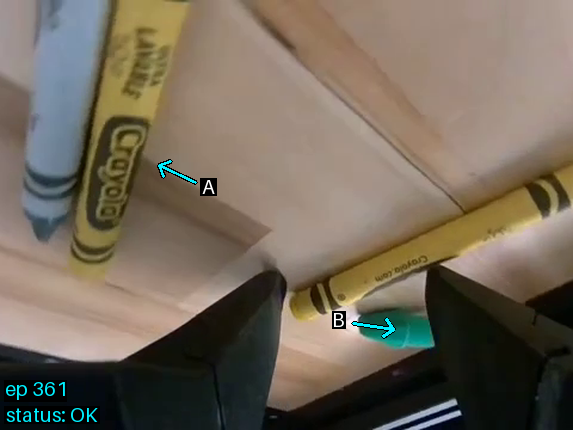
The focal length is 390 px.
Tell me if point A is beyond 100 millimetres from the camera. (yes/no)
no

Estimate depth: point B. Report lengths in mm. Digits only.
115

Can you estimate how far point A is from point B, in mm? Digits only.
82

